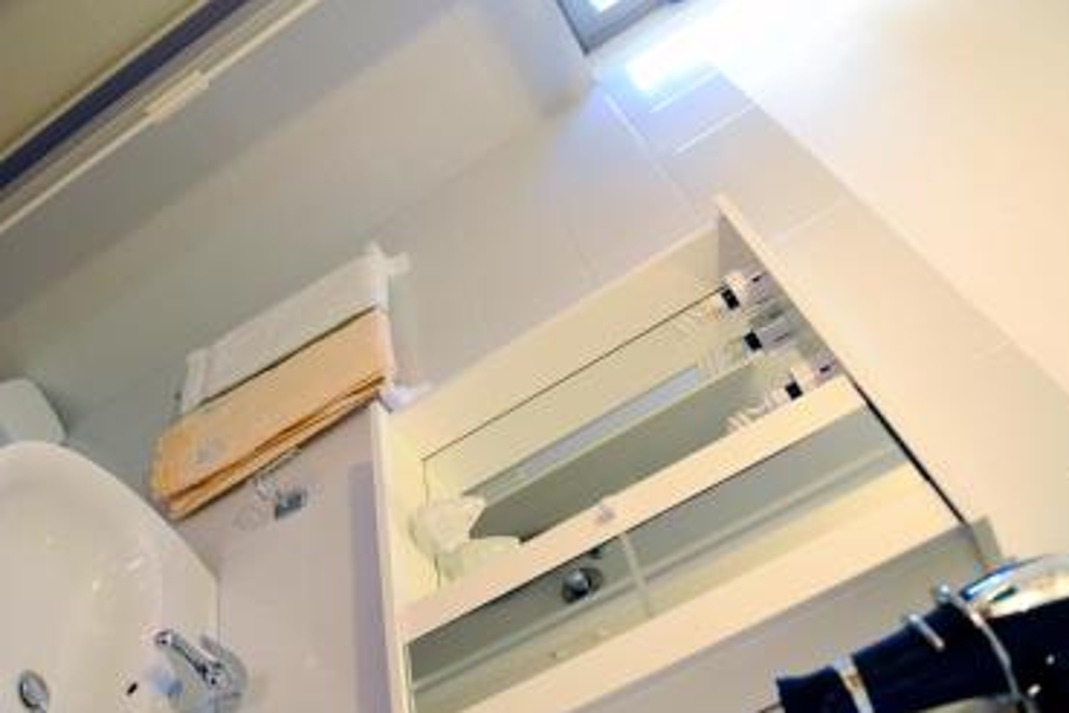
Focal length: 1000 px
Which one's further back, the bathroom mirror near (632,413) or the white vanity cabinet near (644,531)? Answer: the bathroom mirror
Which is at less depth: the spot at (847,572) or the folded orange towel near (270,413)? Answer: the spot at (847,572)
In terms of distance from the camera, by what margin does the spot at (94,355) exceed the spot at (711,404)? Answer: 1109 millimetres
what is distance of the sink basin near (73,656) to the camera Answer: 1152 millimetres
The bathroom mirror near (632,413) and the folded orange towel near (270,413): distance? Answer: 718 millimetres
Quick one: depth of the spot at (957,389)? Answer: 1042 millimetres
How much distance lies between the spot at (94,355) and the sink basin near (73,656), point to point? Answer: 1203 millimetres
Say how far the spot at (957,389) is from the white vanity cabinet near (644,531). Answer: 372 millimetres
